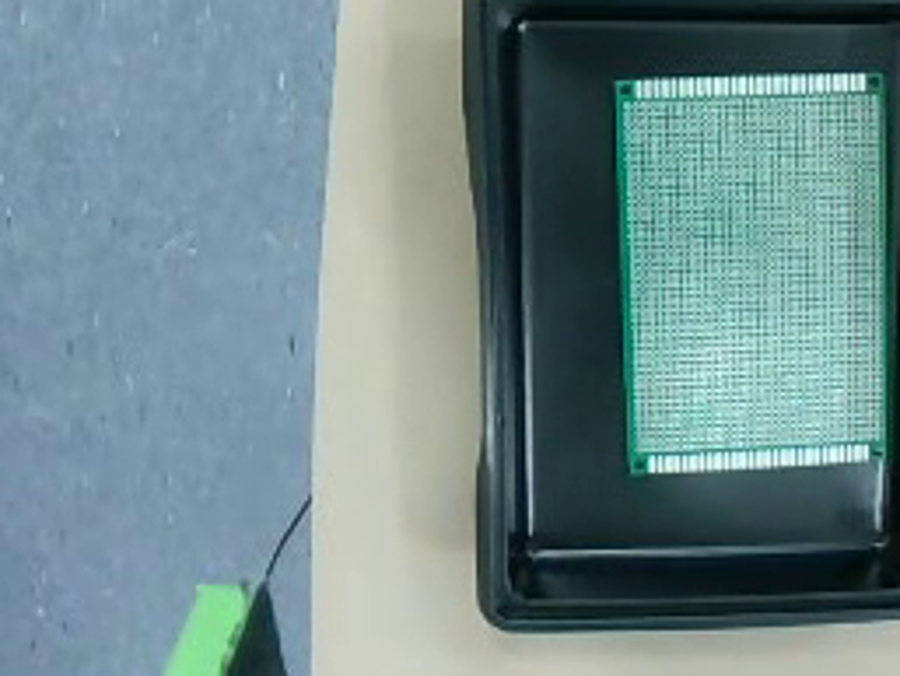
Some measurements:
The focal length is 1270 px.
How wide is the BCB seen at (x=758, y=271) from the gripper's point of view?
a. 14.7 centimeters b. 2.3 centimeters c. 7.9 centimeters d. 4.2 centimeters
c

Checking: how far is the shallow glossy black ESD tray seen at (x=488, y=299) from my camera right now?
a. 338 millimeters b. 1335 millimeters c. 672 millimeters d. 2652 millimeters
a

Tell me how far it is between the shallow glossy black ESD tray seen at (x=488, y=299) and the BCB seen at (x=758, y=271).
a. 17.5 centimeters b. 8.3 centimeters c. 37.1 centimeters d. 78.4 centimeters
b

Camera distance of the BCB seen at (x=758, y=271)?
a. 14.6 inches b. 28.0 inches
a

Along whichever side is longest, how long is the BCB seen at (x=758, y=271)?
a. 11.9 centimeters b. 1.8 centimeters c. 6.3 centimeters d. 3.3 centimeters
a

